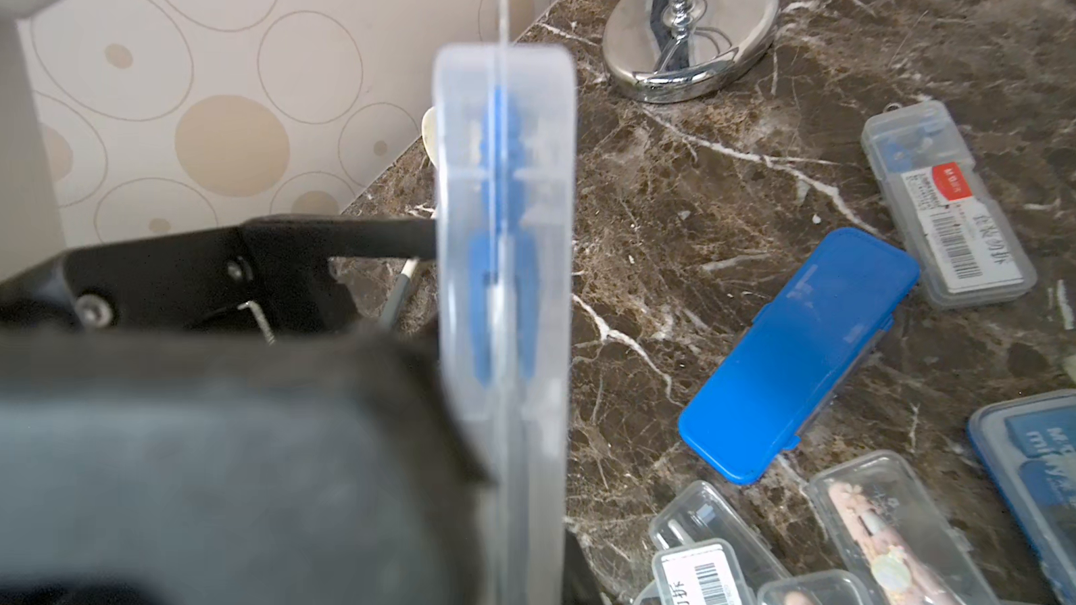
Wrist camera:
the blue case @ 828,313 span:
6.2 inches
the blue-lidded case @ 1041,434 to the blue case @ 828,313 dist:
3.8 inches
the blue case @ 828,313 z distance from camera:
10.3 inches
